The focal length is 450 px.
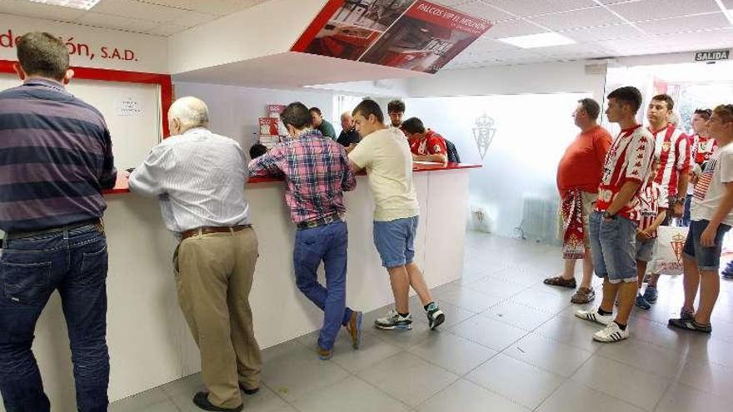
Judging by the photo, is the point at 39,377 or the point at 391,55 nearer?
the point at 39,377

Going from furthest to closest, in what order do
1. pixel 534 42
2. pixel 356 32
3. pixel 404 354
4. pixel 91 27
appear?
pixel 534 42 > pixel 91 27 > pixel 356 32 > pixel 404 354

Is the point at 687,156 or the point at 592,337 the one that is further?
the point at 687,156

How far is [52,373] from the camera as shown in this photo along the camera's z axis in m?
2.01

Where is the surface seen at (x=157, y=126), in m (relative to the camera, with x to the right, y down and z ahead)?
(-2.34, -0.88, 5.04)

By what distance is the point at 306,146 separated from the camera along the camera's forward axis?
2.39m

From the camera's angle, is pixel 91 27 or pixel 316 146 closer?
pixel 316 146

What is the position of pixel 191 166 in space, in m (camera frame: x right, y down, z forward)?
(-0.75, -0.17, 1.93)

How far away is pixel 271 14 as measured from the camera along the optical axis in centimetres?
360

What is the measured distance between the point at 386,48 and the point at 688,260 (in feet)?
9.52

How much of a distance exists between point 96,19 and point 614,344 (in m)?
5.08

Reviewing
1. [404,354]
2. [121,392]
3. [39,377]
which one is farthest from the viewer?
[404,354]

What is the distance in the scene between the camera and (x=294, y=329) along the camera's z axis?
9.62 feet

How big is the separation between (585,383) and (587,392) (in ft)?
0.31

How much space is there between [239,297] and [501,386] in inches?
58.1

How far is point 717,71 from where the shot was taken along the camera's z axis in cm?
692

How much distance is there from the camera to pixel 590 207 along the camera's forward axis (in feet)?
12.2

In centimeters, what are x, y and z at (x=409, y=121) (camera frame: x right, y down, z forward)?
(43, -84, 452)

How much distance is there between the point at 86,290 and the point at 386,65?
130 inches

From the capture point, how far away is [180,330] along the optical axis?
2412 mm

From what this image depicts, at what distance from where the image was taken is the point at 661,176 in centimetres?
367

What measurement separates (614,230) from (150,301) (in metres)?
2.77

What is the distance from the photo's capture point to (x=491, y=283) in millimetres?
4180
